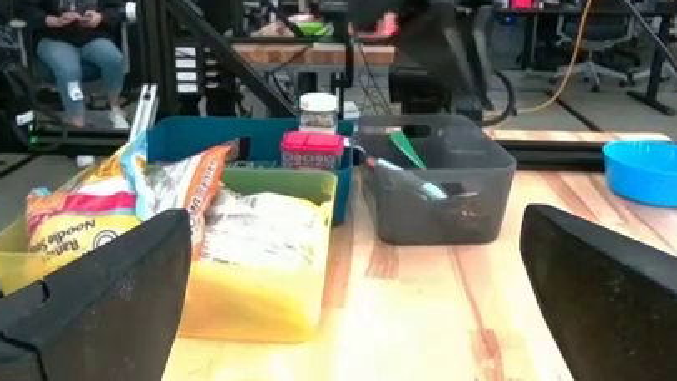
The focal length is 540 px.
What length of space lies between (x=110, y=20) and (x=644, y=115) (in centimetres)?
335.2

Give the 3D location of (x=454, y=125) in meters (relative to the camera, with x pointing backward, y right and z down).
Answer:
(-0.667, 0.142, -0.080)

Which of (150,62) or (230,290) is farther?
(150,62)

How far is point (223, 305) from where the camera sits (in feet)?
1.24

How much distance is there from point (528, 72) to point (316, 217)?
13.333 ft

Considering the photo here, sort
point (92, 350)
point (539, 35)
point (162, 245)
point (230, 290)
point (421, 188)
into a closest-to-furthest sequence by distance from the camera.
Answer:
1. point (92, 350)
2. point (162, 245)
3. point (230, 290)
4. point (421, 188)
5. point (539, 35)

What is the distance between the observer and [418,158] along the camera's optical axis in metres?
0.65

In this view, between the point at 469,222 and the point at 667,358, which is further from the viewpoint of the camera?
the point at 469,222

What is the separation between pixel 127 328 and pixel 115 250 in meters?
0.01

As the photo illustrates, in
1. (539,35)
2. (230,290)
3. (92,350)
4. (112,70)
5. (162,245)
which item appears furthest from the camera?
(539,35)

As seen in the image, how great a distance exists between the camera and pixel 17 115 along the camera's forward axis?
0.78m

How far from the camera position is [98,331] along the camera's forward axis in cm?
7.1

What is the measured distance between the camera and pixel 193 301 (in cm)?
38.0

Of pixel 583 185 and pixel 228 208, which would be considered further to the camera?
pixel 583 185

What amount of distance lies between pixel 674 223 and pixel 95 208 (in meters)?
0.57

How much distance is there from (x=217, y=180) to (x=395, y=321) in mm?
175

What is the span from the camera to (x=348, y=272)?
49.5 cm

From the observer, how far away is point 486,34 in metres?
0.47

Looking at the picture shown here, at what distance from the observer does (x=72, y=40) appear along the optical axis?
118.75 inches

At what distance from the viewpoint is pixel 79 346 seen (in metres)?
0.07

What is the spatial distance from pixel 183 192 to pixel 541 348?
10.97 inches

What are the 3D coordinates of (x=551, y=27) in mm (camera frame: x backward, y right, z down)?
(-3939, 1561, -1196)

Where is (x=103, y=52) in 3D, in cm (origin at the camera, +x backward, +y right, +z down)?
(-303.3, -136.0, -79.9)
